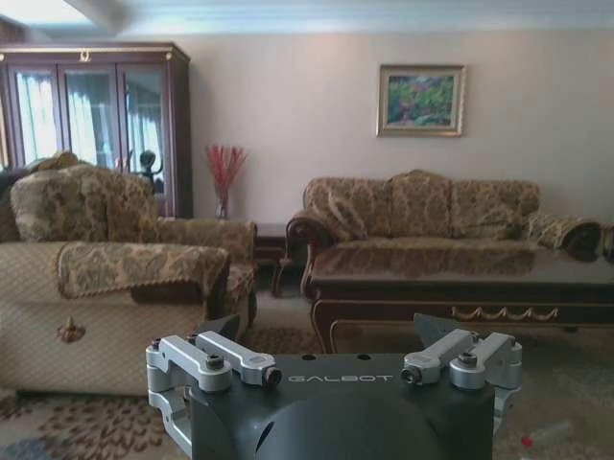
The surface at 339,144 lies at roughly 365.6 cm from the camera.
